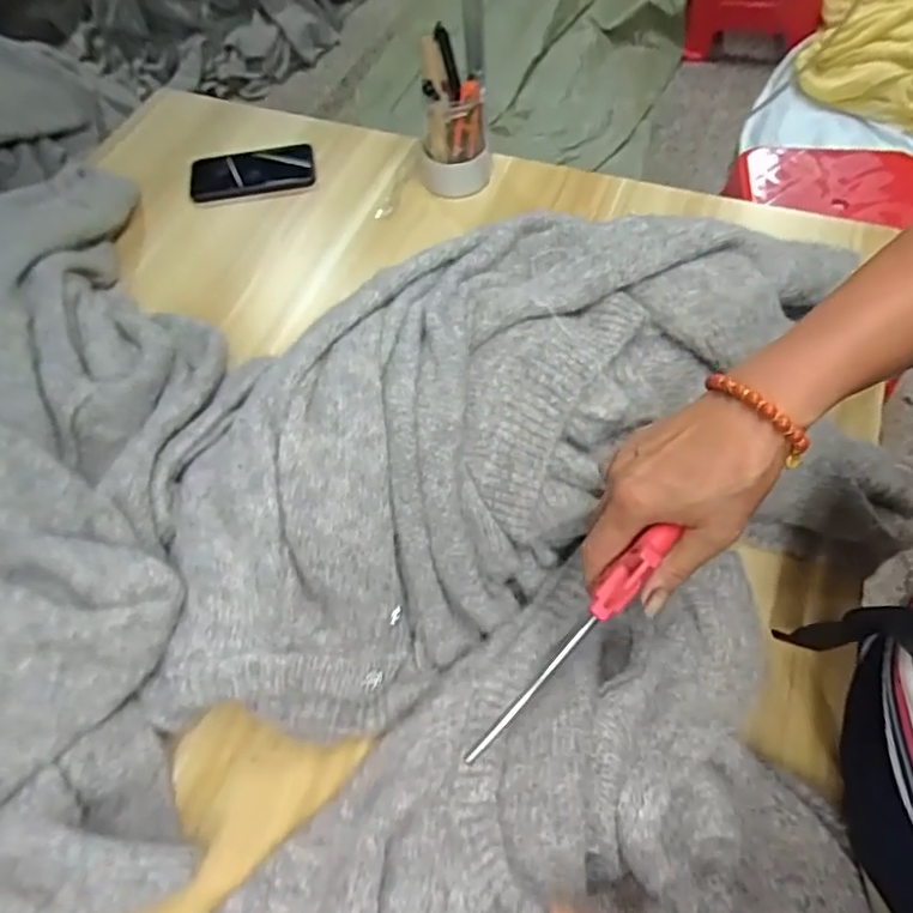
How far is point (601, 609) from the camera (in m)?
0.340
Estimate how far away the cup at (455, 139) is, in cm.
78.6
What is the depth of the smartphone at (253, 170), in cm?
86.2
